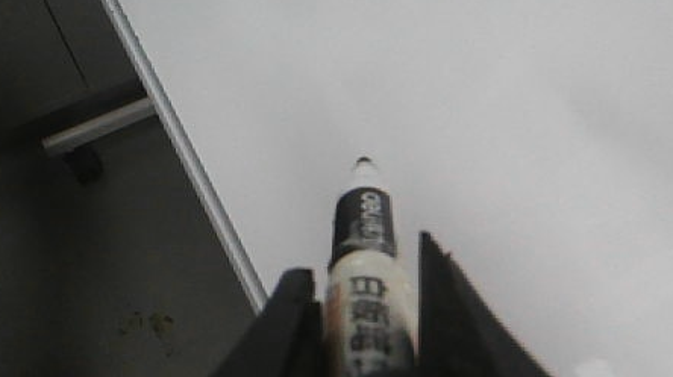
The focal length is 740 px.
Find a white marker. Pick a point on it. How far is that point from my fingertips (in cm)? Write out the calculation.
Where the fingertips would meet: at (379, 323), depth ≈ 11.7 cm
White marker: at (367, 302), depth ≈ 9.9 cm
Forward = object depth − fingertip depth = 9.9 − 11.7 = -1.8 cm
Right of the fingertips ≈ -0.2 cm
Down from the fingertips ≈ -0.8 cm
Distance = √(forward² + right² + down²) = √((-1.8)² + (-0.2)² + (-0.8)²) = 2.0 cm
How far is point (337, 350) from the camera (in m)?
0.09
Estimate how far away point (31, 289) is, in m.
1.17
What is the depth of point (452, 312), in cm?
9.6
